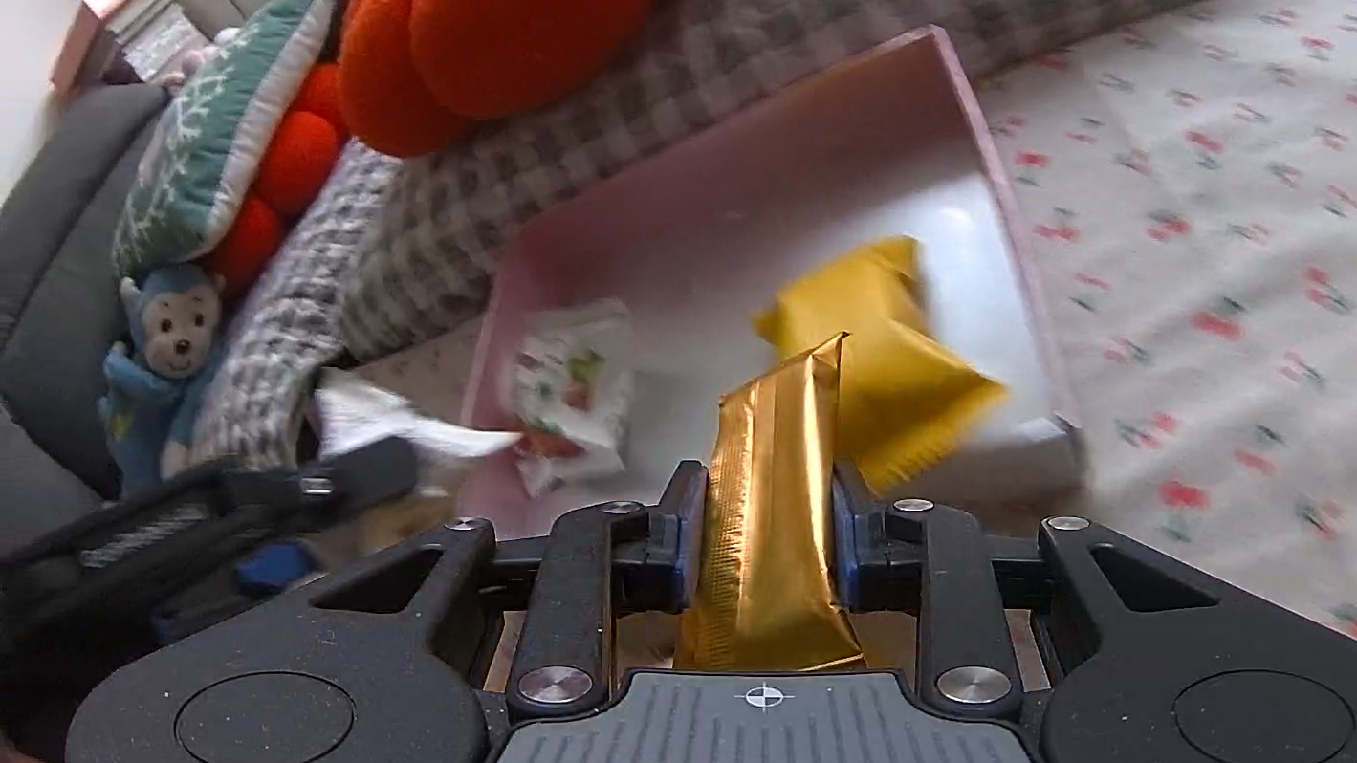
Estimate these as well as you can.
### Would you mind estimating how wide the white packet at pixel x=565, y=392 is? Tell me briefly.
Roughly 0.055 meters.

### What is the depth value of the white packet at pixel x=565, y=392? Tell me briefly.
Somewhere near 0.280 meters.

### hey which is further back, the pink box at pixel x=879, y=145 or the yellow packet at pixel x=910, y=396
Answer in a sentence.
The pink box lies farther out.

